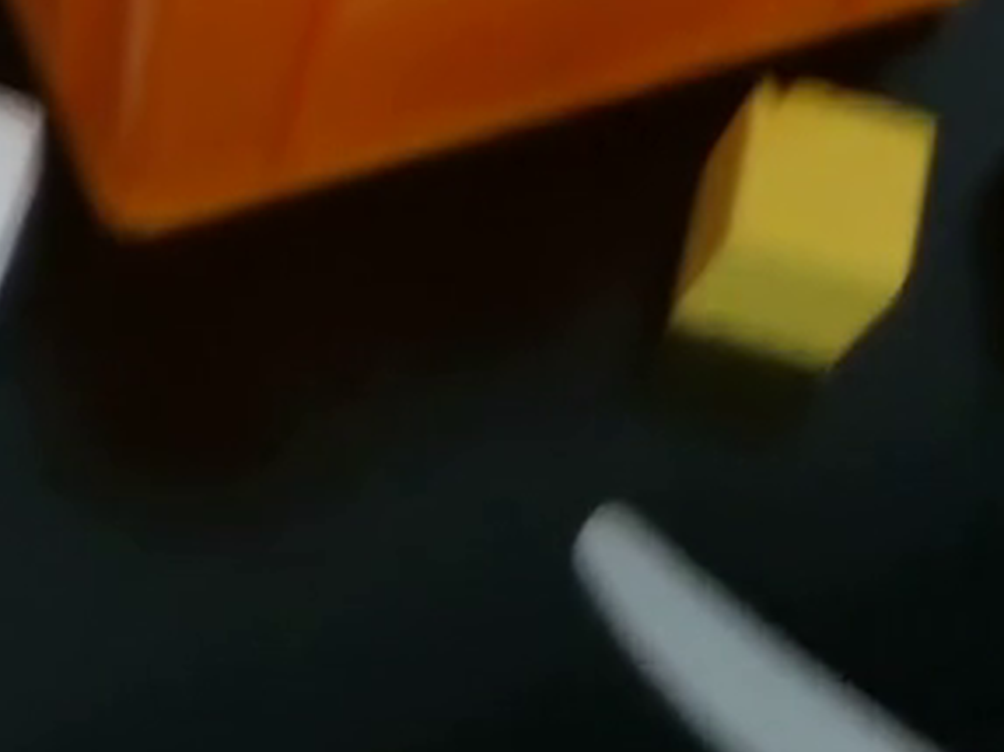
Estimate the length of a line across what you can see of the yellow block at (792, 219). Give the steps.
Real size ≈ 4.3 cm
Edge pixels: (702, 197), (916, 250)
Apparent size = sqrt((916 - 702)^2 + (250 - 197)^2) = 220 px
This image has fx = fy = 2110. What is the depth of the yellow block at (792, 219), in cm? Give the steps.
Depth = focal length * real size / apparent size = 2110 * 4.3 / 220 = 41.2 cm
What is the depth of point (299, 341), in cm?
42.9
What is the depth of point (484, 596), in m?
0.418
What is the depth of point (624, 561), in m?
0.424
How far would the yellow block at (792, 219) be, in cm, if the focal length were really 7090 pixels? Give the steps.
Depth = focal length * real size / apparent size = 7090 * 4.3 / 220 = 138.6 cm
